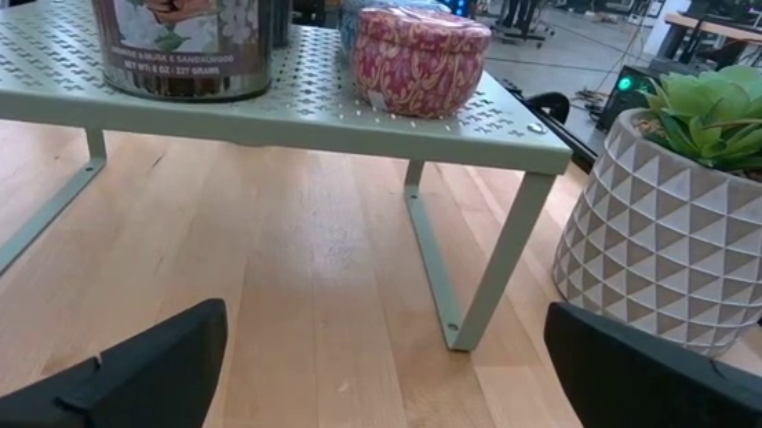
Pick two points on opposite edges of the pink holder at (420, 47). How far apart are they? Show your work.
Physical span: about 5.7 cm
Edges: (355, 54), (481, 72)
Span in pixels = sqrt((481 - 355)^2 + (72 - 54)^2) = 127 px
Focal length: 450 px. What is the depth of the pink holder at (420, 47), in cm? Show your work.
Distance from the camera = focal length * physical span / span in pixels = 450 * 5.7 / 127 = 20.2 cm
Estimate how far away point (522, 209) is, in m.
0.210
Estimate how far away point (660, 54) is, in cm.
316.0
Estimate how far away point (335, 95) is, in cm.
21.4
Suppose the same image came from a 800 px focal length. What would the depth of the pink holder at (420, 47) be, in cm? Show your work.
Distance from the camera = focal length * physical span / span in pixels = 800 * 5.7 / 127 = 35.9 cm
